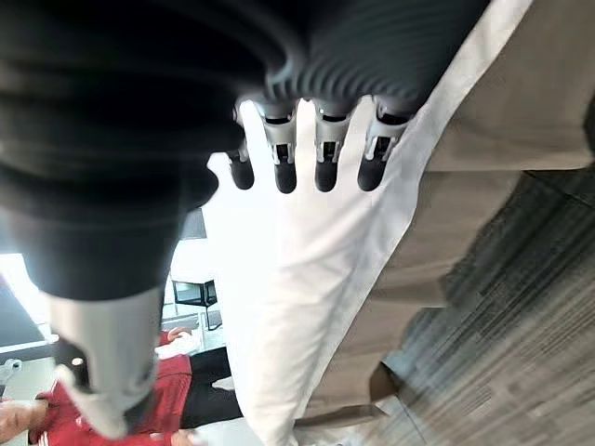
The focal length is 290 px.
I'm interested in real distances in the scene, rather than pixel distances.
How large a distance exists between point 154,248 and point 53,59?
0.040m

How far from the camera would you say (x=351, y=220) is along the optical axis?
322mm

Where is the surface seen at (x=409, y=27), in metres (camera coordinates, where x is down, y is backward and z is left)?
(-0.046, -0.064, -0.027)

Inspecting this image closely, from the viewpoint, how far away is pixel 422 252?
0.453 meters

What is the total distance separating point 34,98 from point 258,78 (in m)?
0.043

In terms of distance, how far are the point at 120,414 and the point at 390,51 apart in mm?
134

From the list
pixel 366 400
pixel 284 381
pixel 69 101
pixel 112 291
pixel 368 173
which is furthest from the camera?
pixel 366 400

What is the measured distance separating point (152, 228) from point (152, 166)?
14 mm

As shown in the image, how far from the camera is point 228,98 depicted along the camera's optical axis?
0.213 feet

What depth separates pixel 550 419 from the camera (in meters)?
0.622

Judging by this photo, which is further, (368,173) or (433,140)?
(433,140)

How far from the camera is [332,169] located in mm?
159

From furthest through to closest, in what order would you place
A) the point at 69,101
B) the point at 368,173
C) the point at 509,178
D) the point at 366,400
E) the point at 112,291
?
the point at 366,400 → the point at 509,178 → the point at 368,173 → the point at 112,291 → the point at 69,101

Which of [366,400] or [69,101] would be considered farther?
[366,400]

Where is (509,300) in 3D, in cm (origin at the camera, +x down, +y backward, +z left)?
(14.3, -67.0, -51.1)

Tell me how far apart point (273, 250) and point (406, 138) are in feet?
0.645

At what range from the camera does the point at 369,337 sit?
2.010 ft

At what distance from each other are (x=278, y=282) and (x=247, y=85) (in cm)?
35.6

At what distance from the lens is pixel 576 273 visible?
21.56 inches

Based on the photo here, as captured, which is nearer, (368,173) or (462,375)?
(368,173)

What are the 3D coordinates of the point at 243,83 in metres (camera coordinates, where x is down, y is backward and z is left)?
(-0.034, -0.065, 0.009)

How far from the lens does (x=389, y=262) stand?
447 millimetres

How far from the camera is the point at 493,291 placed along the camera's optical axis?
0.699m
